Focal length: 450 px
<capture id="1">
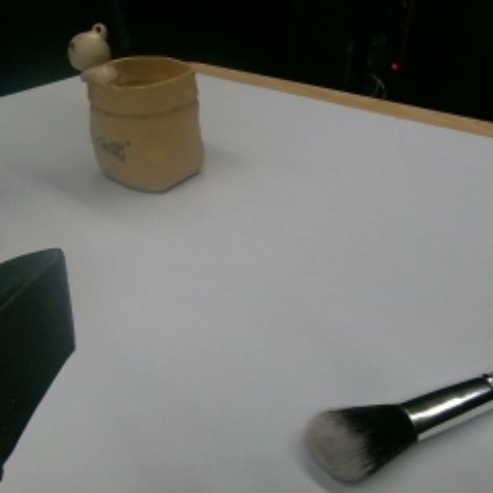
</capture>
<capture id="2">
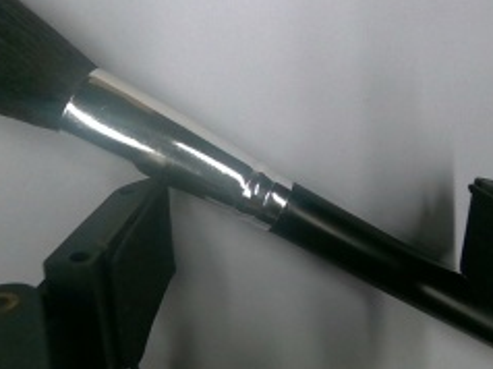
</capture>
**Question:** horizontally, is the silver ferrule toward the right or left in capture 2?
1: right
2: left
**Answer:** 2

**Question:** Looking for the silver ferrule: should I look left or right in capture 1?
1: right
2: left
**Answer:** 1

